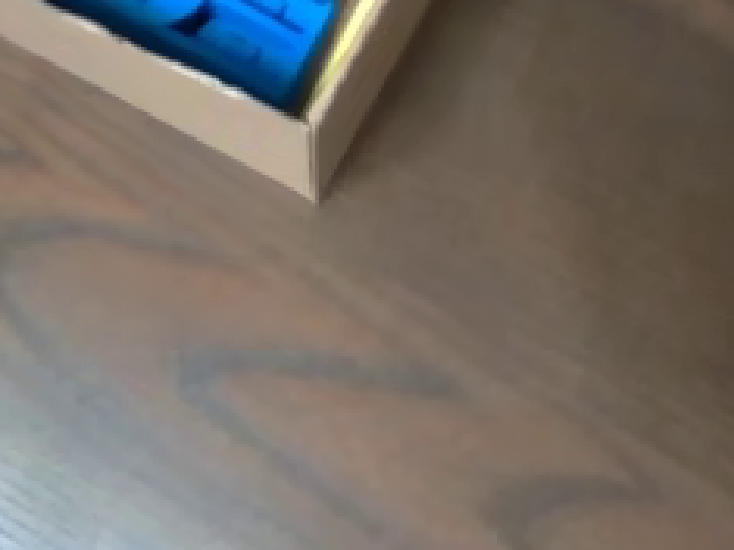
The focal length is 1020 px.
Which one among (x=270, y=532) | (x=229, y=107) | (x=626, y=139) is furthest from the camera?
(x=626, y=139)

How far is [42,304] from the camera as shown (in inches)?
16.07

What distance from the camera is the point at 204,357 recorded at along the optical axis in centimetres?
40.7

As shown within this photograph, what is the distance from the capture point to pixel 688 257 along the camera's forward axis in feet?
1.387

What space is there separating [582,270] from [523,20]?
4.29 inches

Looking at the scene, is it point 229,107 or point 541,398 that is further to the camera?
point 541,398

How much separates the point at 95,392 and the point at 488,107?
20.0 cm

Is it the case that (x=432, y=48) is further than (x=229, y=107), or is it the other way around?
(x=432, y=48)

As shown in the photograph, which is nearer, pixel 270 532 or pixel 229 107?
pixel 229 107

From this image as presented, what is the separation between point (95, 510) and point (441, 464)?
5.50 inches

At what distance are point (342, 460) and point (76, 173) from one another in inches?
6.38

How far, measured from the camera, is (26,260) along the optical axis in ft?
1.348

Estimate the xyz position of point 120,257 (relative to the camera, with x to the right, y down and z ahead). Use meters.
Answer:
(-0.102, -0.007, 0.413)

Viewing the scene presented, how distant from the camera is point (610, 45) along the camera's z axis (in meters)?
0.437

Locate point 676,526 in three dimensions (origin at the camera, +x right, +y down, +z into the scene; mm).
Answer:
(120, 99, 404)

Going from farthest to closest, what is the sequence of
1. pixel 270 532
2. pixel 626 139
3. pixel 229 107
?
pixel 626 139 > pixel 270 532 > pixel 229 107

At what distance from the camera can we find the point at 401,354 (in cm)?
41.1

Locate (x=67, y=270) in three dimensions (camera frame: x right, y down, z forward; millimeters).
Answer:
(-124, -2, 411)

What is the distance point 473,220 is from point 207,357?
12.2 cm

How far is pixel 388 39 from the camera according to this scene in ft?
1.217

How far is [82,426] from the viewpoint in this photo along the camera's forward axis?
40.1cm

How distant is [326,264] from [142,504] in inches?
4.80

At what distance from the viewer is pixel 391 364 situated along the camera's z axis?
1.346 feet
